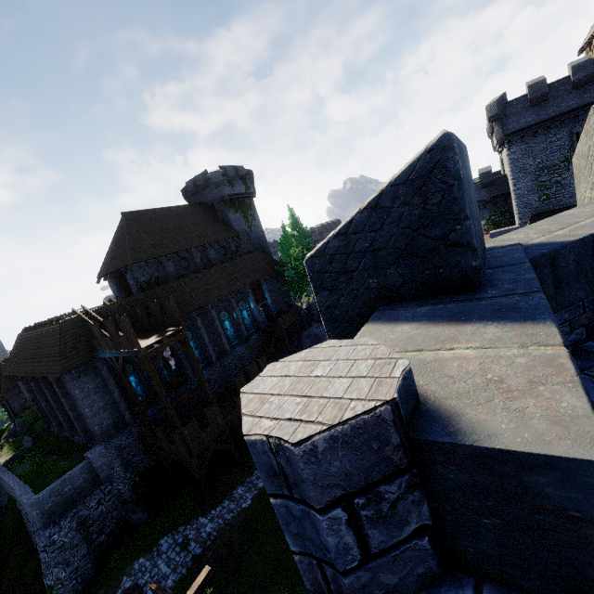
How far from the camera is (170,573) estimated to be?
1597 cm

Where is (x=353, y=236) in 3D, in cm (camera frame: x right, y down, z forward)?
(41, -45, 219)

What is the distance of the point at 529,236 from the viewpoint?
2.80 meters

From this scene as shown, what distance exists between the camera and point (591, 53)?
114 ft

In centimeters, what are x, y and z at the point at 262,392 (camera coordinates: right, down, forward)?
(-13, 37, 115)

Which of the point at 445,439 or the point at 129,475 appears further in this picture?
the point at 129,475

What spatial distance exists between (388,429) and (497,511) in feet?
1.26

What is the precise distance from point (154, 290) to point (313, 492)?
29987 mm

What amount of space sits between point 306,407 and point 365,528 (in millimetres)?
394

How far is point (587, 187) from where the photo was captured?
3.69m

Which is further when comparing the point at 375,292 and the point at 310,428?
the point at 375,292

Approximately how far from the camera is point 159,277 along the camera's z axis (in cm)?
2998

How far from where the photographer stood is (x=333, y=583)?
0.98 metres

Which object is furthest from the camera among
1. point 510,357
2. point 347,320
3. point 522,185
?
point 522,185

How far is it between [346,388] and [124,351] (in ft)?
68.9

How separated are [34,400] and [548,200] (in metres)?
52.9

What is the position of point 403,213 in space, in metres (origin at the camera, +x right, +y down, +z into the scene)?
(0.70, -0.55, 1.96)

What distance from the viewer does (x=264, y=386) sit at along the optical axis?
119 centimetres

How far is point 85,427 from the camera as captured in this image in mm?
22266

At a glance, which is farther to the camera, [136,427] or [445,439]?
[136,427]

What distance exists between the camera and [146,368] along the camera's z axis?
18047mm

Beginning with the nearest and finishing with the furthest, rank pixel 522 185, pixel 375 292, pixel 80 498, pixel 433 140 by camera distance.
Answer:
pixel 433 140 < pixel 375 292 < pixel 80 498 < pixel 522 185

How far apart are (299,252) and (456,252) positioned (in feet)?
124
